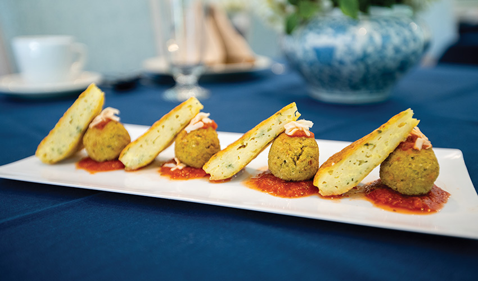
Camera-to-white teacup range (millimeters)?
Roughly 681 millimeters
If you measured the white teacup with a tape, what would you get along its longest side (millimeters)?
Roughly 98 millimeters
